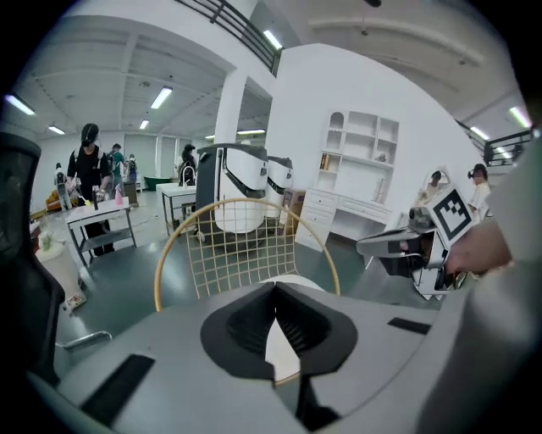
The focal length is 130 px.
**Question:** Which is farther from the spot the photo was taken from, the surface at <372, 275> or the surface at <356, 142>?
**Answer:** The surface at <356, 142>

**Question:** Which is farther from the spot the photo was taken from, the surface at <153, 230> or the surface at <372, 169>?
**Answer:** The surface at <153, 230>

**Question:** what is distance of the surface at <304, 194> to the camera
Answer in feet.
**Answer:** 5.5 ft

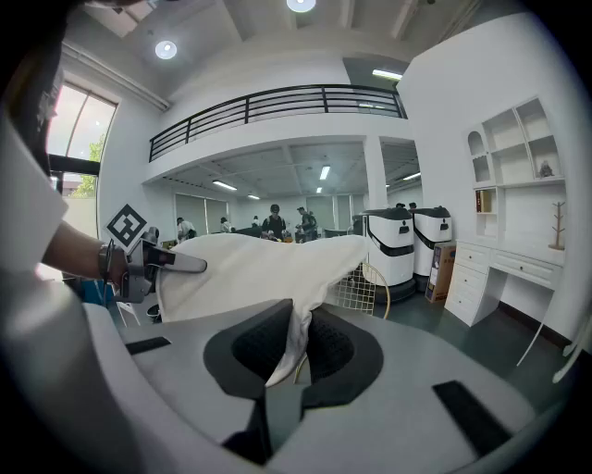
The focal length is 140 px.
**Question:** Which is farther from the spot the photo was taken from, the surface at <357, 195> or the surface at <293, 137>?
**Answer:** The surface at <357, 195>

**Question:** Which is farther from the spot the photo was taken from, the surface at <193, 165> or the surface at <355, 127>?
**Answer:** The surface at <193, 165>

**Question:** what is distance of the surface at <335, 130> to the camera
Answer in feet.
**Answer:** 6.3 ft

